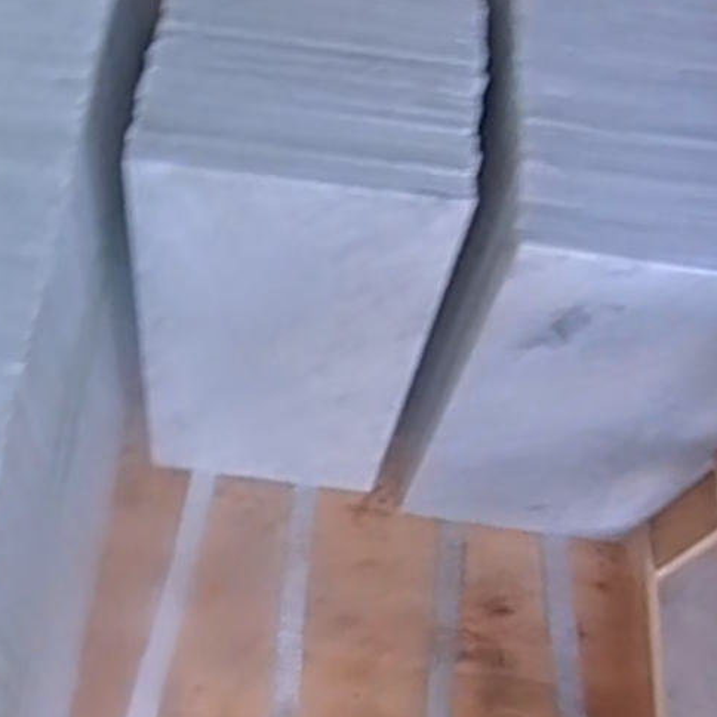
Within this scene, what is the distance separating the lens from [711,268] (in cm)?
90.7

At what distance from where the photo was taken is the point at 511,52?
1.00 metres

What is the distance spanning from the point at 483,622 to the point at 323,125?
2.286 ft

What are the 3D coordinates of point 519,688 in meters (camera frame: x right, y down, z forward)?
(0.202, 0.421, 1.298)

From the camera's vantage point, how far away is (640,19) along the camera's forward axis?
1.05 meters

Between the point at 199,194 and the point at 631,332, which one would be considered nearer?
the point at 199,194

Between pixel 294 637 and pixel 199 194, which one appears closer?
pixel 199 194

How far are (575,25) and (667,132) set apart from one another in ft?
0.47

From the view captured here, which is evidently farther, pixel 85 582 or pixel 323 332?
pixel 85 582

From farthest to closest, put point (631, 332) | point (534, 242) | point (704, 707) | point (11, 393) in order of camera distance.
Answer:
point (704, 707), point (631, 332), point (534, 242), point (11, 393)

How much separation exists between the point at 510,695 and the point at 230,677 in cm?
35.5

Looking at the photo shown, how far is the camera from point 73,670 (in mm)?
1259

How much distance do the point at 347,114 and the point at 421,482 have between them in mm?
597

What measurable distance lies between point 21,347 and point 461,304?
0.48 m

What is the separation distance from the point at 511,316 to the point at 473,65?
242mm

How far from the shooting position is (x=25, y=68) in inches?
36.17

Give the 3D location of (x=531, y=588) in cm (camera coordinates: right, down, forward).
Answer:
(22.4, 30.4, 134.5)

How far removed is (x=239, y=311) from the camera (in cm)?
105.0

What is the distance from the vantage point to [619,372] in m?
1.10

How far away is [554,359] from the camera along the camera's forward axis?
106.9cm

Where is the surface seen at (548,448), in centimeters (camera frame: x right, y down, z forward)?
(23.5, 11.3, 128.7)

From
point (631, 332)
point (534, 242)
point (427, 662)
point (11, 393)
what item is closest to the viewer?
point (11, 393)

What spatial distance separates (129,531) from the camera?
1.33 meters
